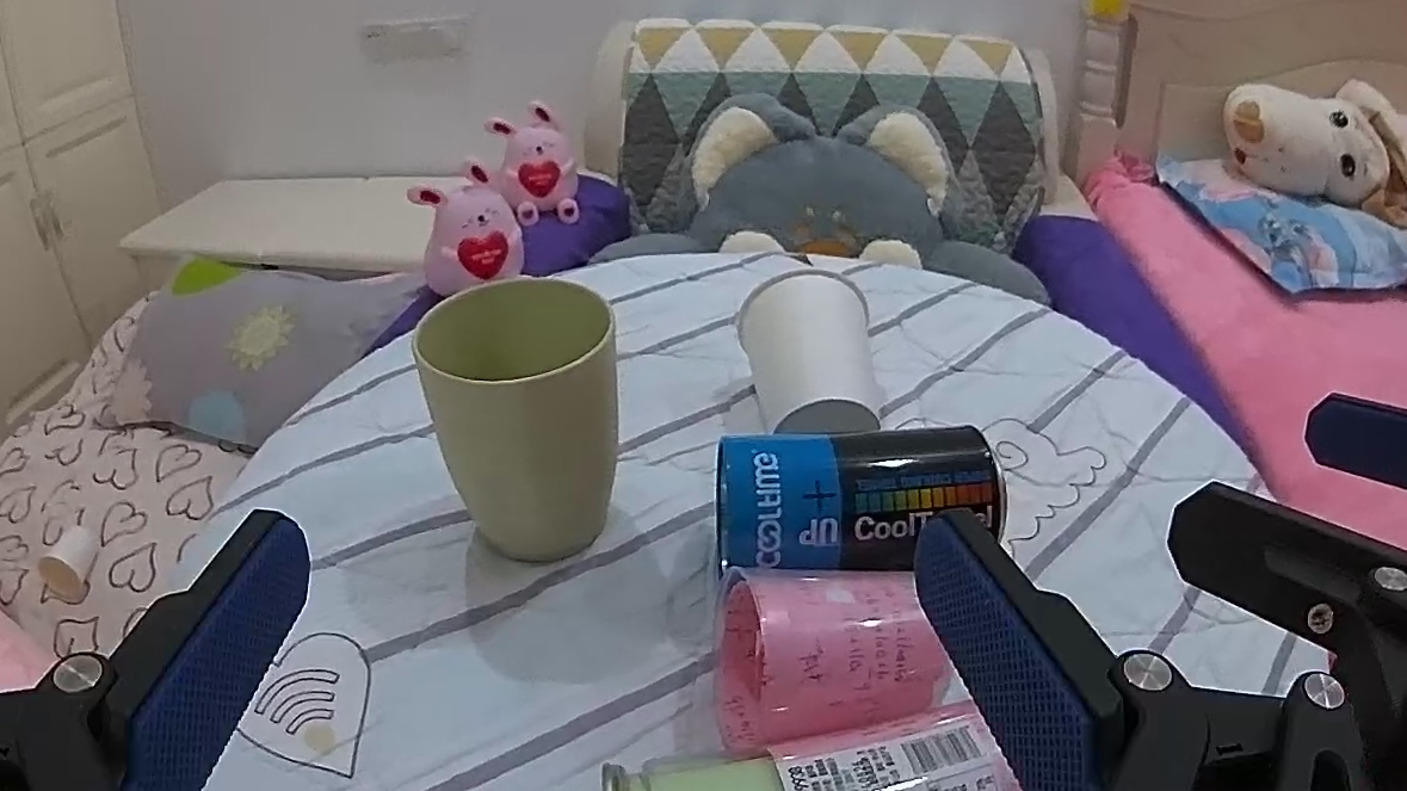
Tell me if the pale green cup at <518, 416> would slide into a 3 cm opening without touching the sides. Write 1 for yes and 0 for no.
0
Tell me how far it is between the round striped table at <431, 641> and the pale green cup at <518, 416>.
10.0 cm
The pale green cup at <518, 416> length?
12.1 cm
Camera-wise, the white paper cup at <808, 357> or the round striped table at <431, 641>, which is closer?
The round striped table
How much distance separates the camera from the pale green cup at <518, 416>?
25.4 cm
